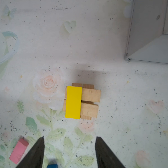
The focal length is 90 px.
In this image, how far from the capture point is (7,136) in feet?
0.817

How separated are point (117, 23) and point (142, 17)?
6.8cm

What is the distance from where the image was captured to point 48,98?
257 mm

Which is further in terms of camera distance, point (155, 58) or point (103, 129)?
point (103, 129)

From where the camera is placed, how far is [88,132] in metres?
0.255

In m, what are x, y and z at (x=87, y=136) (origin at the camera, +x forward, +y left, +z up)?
(0.254, -0.006, -0.135)

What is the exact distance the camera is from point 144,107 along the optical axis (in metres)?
0.261

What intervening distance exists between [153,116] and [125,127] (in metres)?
0.072

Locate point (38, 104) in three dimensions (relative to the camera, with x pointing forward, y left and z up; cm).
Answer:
(25.5, 13.4, -5.8)

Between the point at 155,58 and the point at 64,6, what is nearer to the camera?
the point at 155,58

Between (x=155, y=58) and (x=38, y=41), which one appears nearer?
(x=155, y=58)

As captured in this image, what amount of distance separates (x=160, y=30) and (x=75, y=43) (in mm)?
175

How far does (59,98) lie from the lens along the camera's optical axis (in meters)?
0.257

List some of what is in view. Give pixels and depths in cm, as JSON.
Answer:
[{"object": "yellow block", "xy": [73, 102], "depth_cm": 18.2}]

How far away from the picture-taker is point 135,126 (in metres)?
0.259

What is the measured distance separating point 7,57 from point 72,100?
0.248 meters

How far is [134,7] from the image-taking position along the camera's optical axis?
10.06 inches

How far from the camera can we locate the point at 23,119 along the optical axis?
9.93 inches
